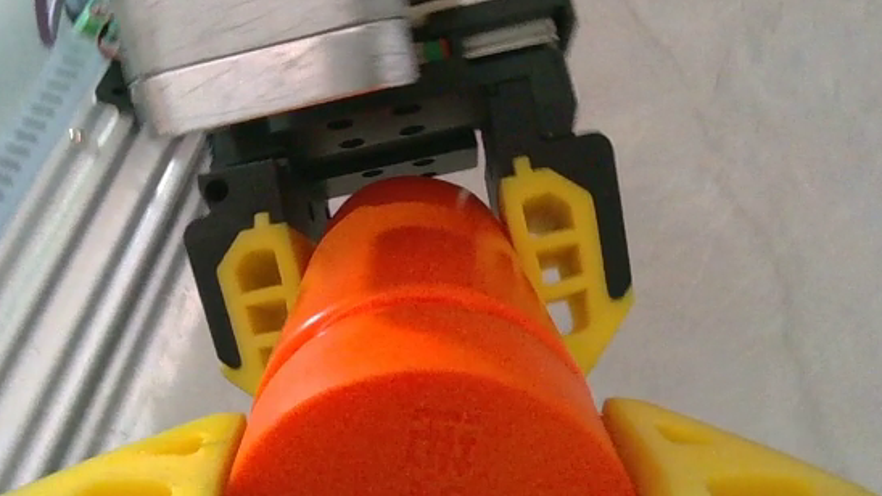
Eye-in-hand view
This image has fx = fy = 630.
Query: distance camera the orange cap at <428, 471>
A. 3 centimetres
B. 4 centimetres
C. 6 centimetres
Result: C.
